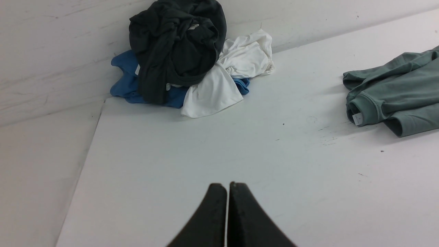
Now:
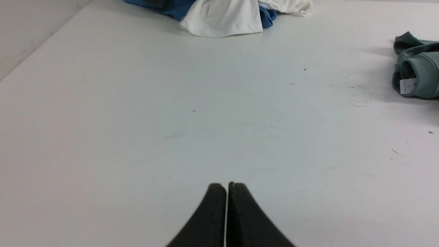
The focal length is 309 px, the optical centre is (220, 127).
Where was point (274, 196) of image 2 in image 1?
[289, 233]
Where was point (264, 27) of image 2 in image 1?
[243, 94]
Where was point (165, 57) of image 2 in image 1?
[179, 144]
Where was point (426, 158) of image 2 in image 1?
[382, 173]
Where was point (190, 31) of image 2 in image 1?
[189, 115]
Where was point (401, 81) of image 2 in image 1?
[353, 115]
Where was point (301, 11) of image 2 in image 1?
[266, 71]
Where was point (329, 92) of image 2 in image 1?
[305, 139]
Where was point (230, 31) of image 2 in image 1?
[220, 107]
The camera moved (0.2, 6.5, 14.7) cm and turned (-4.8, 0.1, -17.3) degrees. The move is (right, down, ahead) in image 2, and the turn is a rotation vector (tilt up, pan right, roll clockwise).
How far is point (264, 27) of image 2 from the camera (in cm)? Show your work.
In image 1: (243, 94)
Lens distortion: small
Without the rotation = (243, 94) rotated by (4.8, -0.1, 17.3) degrees = (256, 76)
Disparity in y = 76 - 27 = 49 px
Pixels from centre = 76 - 127 = -51 px
Depth = (focal length * move down - pixels from centre * move ahead) / disparity = (309 * 6.5 - (-51) * 14.7) / 49 = (2008.5 - (-749.7)) / 49 = 2758.2 / 49 = 56.3 cm
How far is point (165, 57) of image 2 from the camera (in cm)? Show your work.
In image 1: (179, 144)
Lens distortion: small
Without the rotation = (179, 144) rotated by (4.8, -0.1, 17.3) degrees = (179, 105)
Disparity in y = 105 - 57 = 48 px
Pixels from centre = 105 - 127 = -22 px
Depth = (focal length * move down - pixels from centre * move ahead) / disparity = (309 * 6.5 - (-22) * 14.7) / 48 = (2008.5 - (-323.4)) / 48 = 2331.9 / 48 = 48.6 cm
